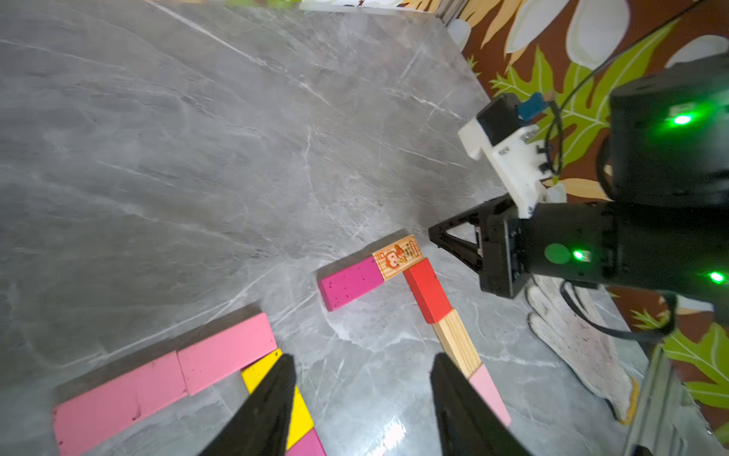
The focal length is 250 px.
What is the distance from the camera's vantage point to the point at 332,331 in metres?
0.23

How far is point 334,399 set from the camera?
218mm

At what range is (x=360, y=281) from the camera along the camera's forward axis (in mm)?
246

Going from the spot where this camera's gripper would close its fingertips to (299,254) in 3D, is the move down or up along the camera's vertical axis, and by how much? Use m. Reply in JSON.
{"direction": "up", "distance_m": 0.025}

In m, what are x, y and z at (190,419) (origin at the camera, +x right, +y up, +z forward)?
(-0.119, -0.126, 0.176)

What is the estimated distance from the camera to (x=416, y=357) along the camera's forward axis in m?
0.26

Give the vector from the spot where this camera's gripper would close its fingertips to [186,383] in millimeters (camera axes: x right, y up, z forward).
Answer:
(-118, -48, 75)

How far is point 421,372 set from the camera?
10.20 inches

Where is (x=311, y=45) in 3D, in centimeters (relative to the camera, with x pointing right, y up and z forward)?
(-6.9, 22.5, 34.3)

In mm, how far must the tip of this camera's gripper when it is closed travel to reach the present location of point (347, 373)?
153

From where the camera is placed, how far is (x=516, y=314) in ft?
1.12

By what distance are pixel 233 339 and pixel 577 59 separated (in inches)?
24.46

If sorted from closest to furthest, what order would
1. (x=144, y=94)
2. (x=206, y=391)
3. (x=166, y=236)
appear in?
(x=206, y=391) < (x=166, y=236) < (x=144, y=94)

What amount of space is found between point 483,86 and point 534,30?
0.12m

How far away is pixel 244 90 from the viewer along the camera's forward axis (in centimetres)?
27.8

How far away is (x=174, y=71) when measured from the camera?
0.25m

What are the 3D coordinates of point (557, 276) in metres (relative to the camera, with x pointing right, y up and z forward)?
(0.150, -0.037, 0.196)

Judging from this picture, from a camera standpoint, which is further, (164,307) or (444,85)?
(444,85)

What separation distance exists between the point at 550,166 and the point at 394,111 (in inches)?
8.81

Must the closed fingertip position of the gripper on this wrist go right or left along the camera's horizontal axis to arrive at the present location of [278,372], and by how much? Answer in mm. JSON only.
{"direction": "left", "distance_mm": 27}

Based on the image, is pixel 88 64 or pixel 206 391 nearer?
pixel 206 391

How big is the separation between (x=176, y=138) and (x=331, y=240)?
166 millimetres

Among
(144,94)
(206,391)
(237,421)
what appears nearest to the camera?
(237,421)

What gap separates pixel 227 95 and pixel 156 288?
18.8 centimetres

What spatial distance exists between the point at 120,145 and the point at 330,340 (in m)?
0.24

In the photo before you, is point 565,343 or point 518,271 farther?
point 565,343

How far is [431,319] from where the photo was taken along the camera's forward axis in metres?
0.27
